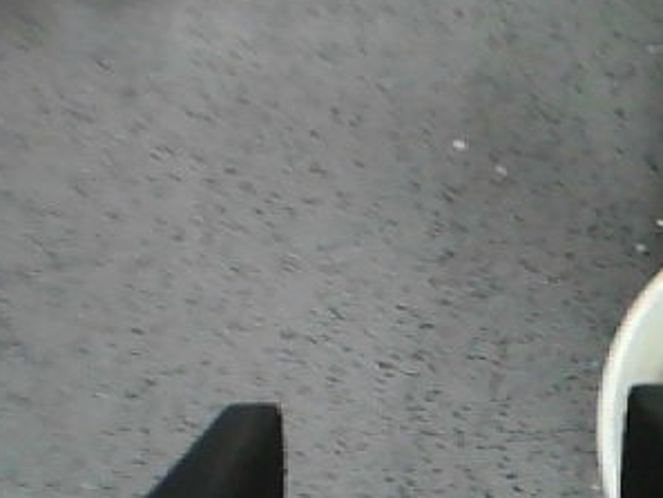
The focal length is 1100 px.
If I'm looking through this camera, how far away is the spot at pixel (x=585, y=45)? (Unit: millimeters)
about 368 millimeters

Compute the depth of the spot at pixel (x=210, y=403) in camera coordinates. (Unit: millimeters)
about 365 millimeters

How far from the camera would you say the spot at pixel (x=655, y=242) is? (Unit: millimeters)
about 342 millimeters

